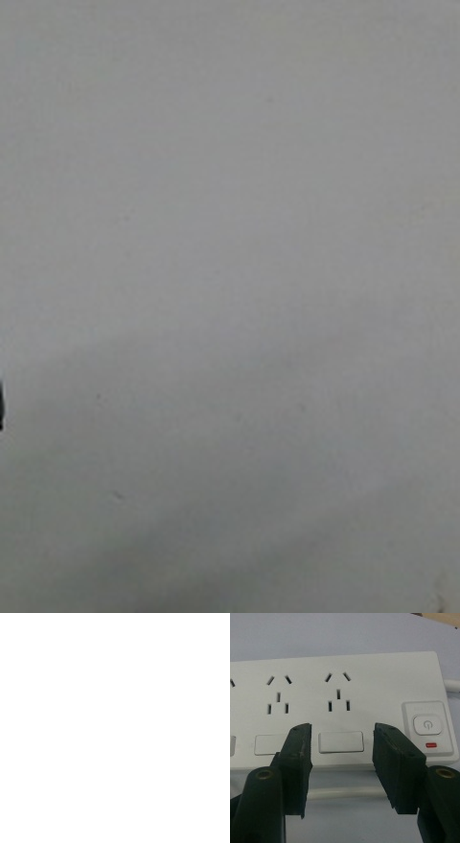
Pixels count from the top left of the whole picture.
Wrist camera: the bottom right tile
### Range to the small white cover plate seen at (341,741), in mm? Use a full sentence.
From the viewpoint of this photo, the small white cover plate seen at (341,741) is 139 millimeters away.

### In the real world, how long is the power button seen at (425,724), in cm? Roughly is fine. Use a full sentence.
Along its longest axis, the power button seen at (425,724) measures 2 centimeters.

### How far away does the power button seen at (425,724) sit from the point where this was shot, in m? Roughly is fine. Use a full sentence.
Seen from the camera, the power button seen at (425,724) lies at a depth of 0.14 meters.

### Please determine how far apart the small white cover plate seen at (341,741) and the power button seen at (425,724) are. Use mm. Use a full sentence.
The direct distance between the small white cover plate seen at (341,741) and the power button seen at (425,724) works out to 57 millimeters.

